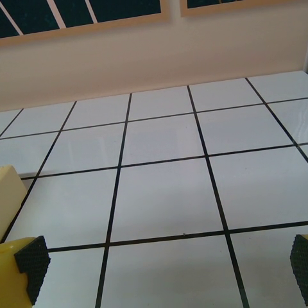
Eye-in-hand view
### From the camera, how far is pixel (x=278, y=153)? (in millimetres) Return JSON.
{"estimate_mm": 269}

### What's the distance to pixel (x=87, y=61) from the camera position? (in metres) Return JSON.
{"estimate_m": 0.453}

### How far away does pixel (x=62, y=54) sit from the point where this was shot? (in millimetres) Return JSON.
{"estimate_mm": 447}

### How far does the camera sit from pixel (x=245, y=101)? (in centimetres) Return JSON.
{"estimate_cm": 36.7}

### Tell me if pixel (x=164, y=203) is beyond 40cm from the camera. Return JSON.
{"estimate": false}

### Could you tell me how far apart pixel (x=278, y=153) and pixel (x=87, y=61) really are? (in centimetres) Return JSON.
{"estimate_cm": 35.2}

